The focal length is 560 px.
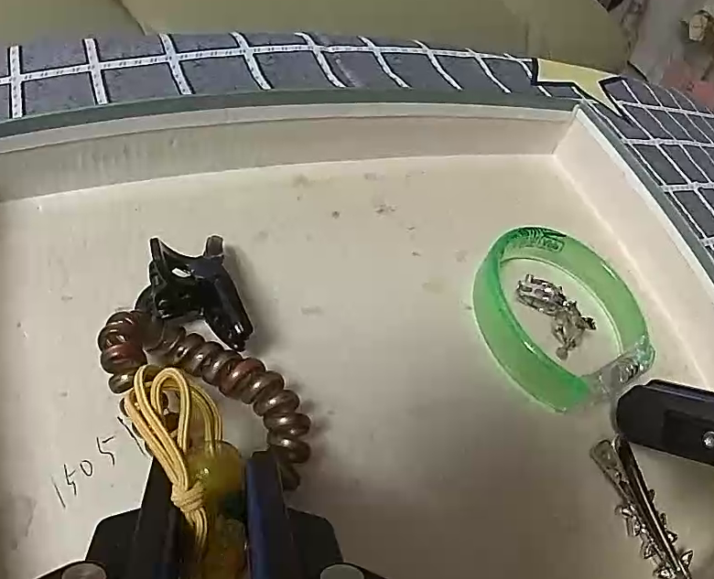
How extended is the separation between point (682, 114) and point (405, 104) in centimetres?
35.5

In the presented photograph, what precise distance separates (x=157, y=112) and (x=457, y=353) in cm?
12.6

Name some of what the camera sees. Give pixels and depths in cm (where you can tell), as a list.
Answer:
- green bangle (559, 313)
- silver hair clip (646, 523): 16.0 cm
- yellow cord (202, 505)
- brown spiral hair tie (266, 395)

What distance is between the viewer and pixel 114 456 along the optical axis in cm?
12.7

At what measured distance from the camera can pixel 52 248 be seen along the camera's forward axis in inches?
6.30

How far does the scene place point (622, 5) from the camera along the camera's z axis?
1.80m

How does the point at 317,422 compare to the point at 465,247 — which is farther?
the point at 465,247

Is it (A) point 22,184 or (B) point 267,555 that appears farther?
(A) point 22,184

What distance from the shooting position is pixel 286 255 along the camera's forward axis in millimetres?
185

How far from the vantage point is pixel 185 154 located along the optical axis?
18.9 centimetres

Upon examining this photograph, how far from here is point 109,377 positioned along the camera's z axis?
5.51 inches

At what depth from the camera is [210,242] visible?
0.552 feet

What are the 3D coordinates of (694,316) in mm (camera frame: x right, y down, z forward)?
(155, 9, 223)

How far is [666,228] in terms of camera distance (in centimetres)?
23.2

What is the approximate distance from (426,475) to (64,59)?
0.795 ft

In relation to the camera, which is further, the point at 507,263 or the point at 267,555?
the point at 507,263

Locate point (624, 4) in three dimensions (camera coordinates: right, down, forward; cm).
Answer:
(108.3, -106.5, 179.0)

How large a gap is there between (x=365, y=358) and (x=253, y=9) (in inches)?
18.60
